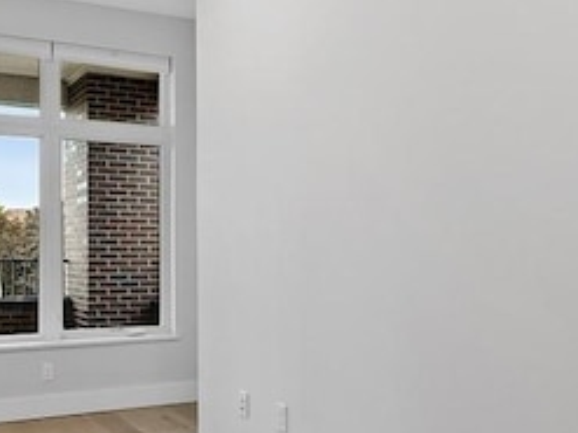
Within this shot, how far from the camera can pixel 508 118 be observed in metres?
2.12

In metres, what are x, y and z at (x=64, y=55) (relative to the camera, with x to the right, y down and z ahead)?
(-1.59, -1.13, 4.97)

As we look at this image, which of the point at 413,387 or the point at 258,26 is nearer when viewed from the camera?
the point at 413,387

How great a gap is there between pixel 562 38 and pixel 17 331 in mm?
4023

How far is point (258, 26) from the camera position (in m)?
3.27

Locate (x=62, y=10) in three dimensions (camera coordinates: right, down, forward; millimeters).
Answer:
(-1580, -1424, 4908)

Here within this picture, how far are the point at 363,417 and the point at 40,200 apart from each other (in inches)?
122

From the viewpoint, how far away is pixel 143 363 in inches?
200

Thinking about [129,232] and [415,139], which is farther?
[129,232]

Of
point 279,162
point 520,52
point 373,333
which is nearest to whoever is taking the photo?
point 520,52

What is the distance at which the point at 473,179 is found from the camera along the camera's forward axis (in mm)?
2220

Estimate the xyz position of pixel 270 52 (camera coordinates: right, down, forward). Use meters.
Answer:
(-0.09, -0.71, 3.19)

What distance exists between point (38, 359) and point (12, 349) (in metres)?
0.19

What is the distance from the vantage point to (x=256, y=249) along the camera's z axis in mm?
3269

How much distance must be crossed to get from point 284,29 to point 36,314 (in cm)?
285

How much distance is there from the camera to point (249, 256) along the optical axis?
131 inches

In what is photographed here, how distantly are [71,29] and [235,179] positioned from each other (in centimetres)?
226

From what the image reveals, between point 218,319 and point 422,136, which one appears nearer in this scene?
point 422,136

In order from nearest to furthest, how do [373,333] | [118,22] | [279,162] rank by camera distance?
1. [373,333]
2. [279,162]
3. [118,22]

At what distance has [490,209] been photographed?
2.17m

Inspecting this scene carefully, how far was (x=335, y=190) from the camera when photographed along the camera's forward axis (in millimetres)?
2787

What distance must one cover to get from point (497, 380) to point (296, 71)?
1499 millimetres

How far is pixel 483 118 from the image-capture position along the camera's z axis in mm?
2199
